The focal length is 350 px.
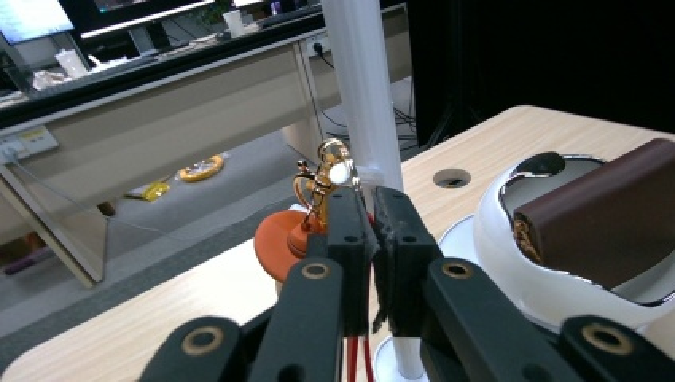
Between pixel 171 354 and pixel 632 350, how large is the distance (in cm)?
7.1

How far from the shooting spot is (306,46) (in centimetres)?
152.6

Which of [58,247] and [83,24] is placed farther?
[83,24]

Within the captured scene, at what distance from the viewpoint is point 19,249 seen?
1.719 metres

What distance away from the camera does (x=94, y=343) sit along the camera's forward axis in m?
0.352

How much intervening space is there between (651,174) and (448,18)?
1283mm

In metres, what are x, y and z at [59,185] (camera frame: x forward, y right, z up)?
(1.247, -1.012, 0.021)

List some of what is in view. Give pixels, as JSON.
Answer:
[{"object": "keychain", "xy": [317, 209]}]

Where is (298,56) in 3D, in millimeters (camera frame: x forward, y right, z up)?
(1519, -172, 594)

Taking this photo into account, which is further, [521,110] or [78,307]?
[78,307]

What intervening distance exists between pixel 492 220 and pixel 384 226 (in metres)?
0.179

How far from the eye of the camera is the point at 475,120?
150.6cm

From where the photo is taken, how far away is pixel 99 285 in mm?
1508

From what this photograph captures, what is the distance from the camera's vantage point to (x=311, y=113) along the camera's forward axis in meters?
1.681

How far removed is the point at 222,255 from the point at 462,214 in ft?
0.974

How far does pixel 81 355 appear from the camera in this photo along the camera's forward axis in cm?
34.1

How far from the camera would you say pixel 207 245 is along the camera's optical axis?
1.598 meters

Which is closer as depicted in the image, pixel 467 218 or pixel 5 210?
pixel 467 218
